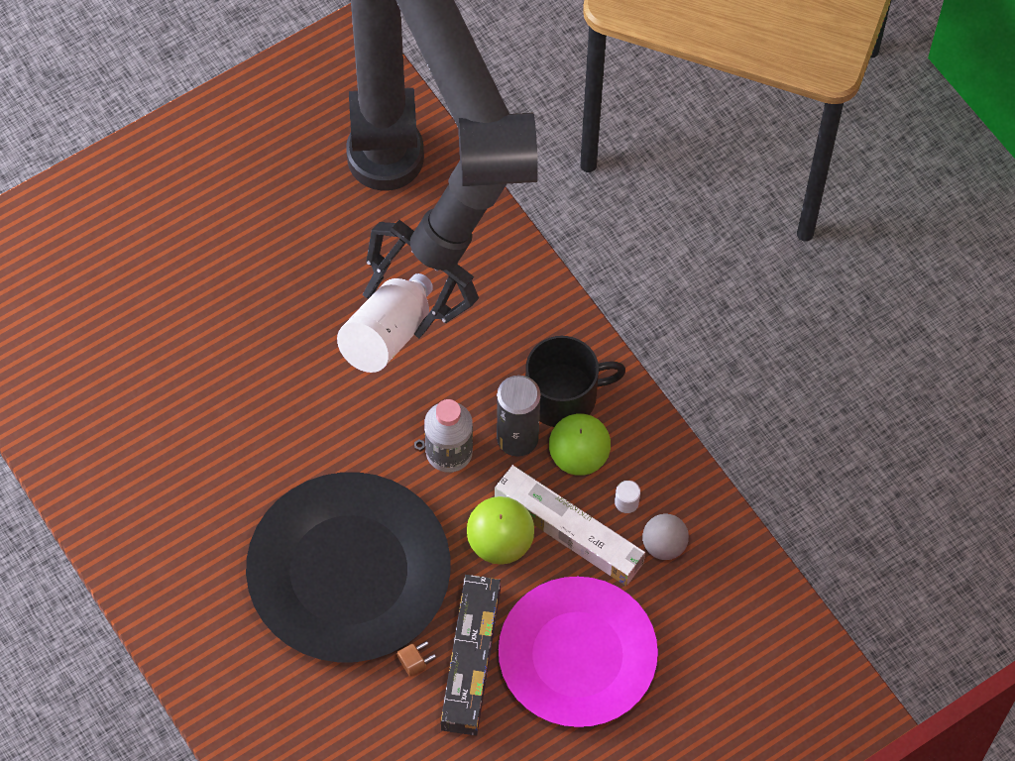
distance from camera to the can at (517, 415): 3.29 meters.
the box at (471, 655) depth from viewpoint: 3.25 meters.
the ball at (665, 536) distance from viewpoint: 3.30 meters.
distance from camera to pixel (438, 753): 3.24 meters.
pixel (664, 389) distance to camera: 4.34 meters.
sensor-to-bottle at (385, 323) distance: 3.17 meters.
depth of pixel (438, 220): 3.09 meters.
